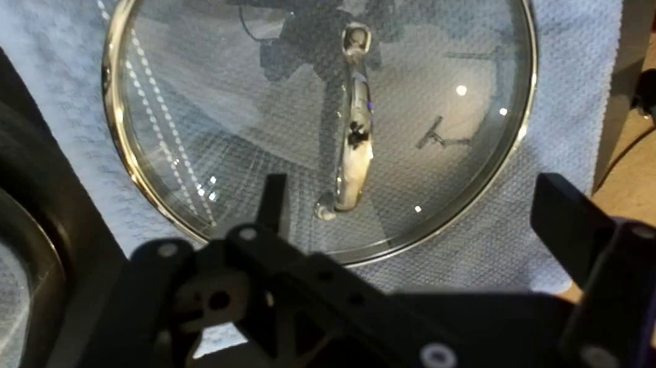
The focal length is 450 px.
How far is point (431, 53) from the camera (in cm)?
26.3
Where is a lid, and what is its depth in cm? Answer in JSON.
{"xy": [283, 21], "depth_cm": 24.3}
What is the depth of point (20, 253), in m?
0.281
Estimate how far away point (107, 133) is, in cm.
26.2
